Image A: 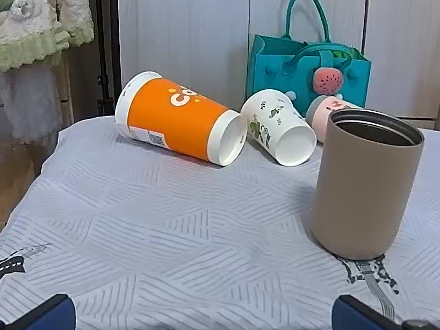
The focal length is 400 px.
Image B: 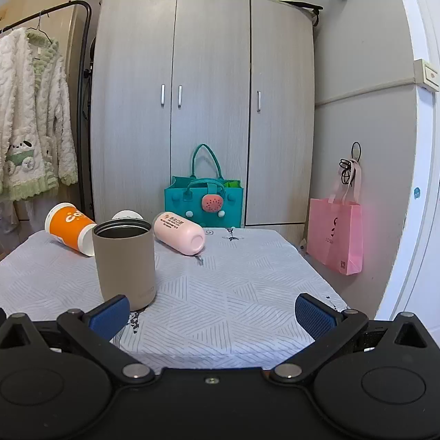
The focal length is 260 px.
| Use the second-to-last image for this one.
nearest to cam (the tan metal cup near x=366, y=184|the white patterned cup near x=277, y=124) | The tan metal cup. |
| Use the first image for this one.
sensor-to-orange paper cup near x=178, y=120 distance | 17 inches. |
